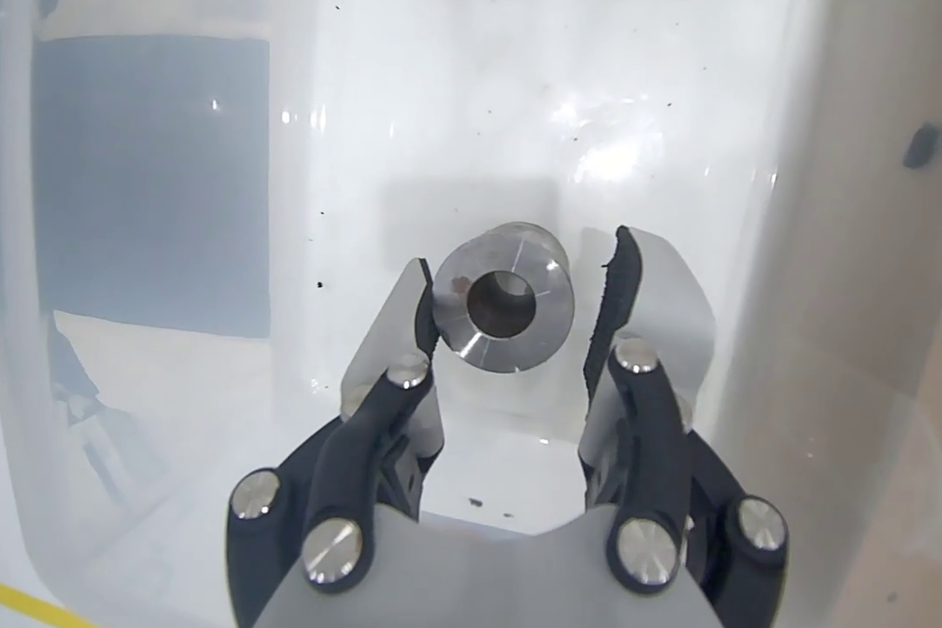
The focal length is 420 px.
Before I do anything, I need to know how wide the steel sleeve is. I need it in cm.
3.7 centimeters
